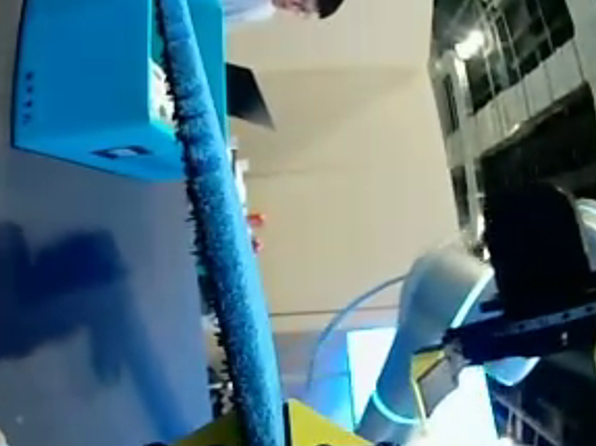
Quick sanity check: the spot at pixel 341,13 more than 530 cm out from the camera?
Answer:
No.
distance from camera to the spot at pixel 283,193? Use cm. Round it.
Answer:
Roughly 249 cm from the viewpoint.
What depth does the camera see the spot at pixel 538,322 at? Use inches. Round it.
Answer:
The camera is 9 in from the spot at pixel 538,322.
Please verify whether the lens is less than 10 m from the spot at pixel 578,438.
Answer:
Yes.
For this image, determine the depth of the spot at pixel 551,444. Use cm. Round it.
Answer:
The camera is 441 cm from the spot at pixel 551,444.
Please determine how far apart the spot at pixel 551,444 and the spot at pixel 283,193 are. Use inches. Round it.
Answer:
I'd say 192 in.
